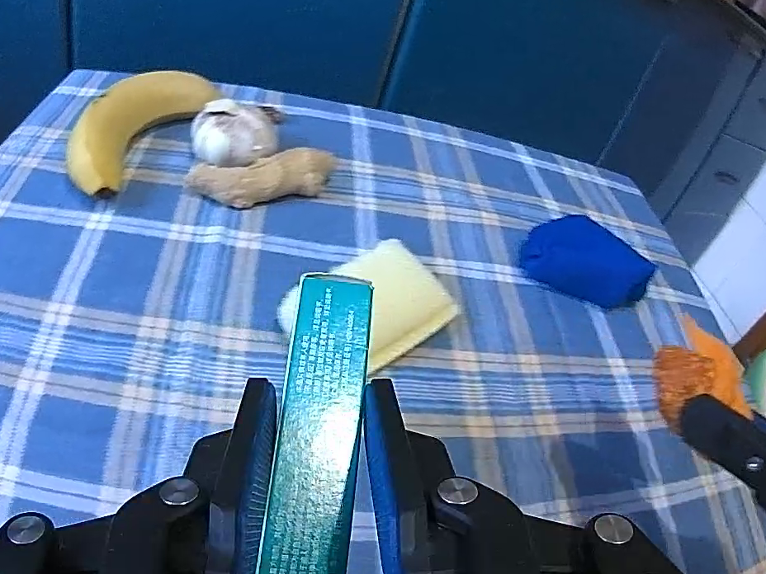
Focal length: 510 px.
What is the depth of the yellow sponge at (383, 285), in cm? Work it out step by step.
Physical size ≈ 5.3 cm
Endpoints: (366, 252), (416, 345)
Apparent size = √((416 - 366)² + (345 - 252)²) = 106 px
Depth = focal length × physical size / apparent size = 510 × 5.3 / 106 = 25.5 cm
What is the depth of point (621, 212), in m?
0.401
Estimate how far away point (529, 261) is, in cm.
30.1
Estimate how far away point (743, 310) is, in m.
1.142
